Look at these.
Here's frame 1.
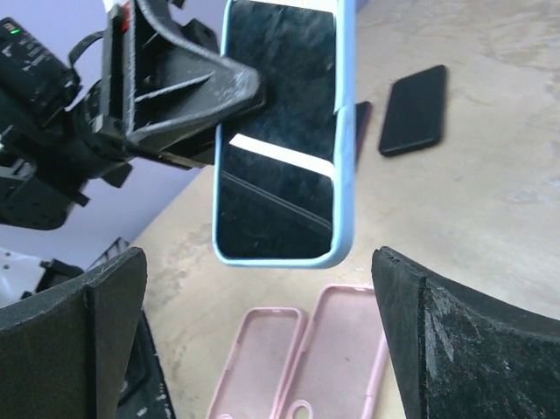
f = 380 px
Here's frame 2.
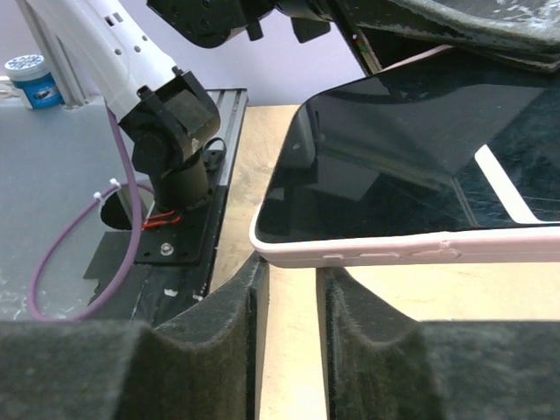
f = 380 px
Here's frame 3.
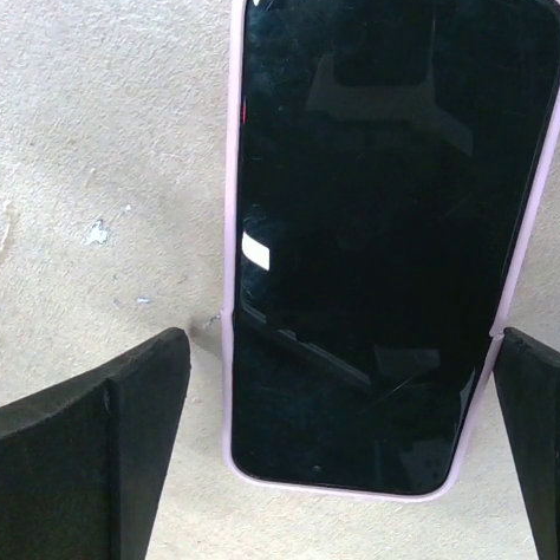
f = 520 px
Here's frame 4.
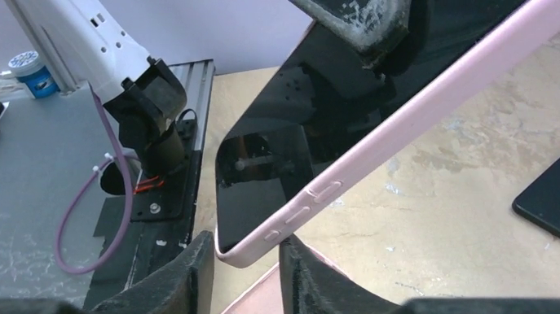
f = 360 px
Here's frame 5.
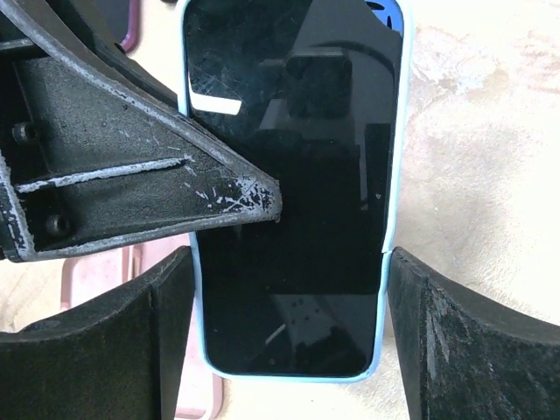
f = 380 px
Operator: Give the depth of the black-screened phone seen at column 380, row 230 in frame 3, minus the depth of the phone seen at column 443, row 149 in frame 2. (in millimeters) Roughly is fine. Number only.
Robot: 34
